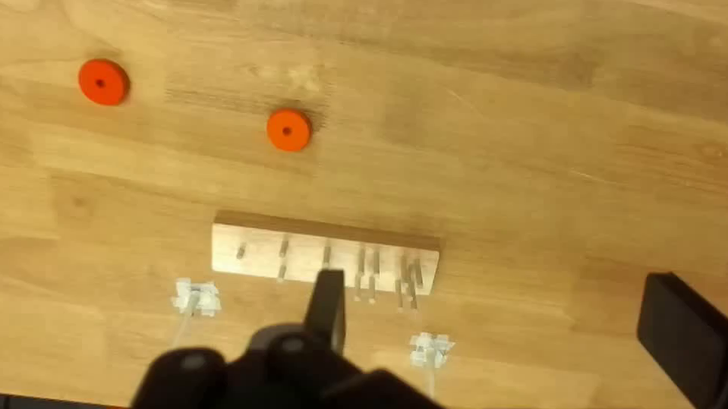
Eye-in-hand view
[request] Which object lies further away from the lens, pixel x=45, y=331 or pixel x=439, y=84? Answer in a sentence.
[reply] Between pixel x=45, y=331 and pixel x=439, y=84, the greater distance from the camera belongs to pixel x=45, y=331.
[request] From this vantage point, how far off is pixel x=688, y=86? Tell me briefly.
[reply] By my estimate, pixel x=688, y=86 is 18.4 inches from the camera.
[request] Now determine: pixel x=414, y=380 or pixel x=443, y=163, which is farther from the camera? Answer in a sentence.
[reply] Between pixel x=414, y=380 and pixel x=443, y=163, the object deeper in the scene is pixel x=414, y=380.
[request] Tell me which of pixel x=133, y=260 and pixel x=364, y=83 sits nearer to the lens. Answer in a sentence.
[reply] Of pixel x=133, y=260 and pixel x=364, y=83, the lower depth value goes to pixel x=364, y=83.
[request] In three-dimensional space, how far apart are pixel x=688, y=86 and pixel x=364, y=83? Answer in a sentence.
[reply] The actual distance between pixel x=688, y=86 and pixel x=364, y=83 is close to 10.9 inches.
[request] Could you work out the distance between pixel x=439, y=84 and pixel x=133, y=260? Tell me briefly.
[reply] The distance of pixel x=439, y=84 from pixel x=133, y=260 is about 13.2 inches.
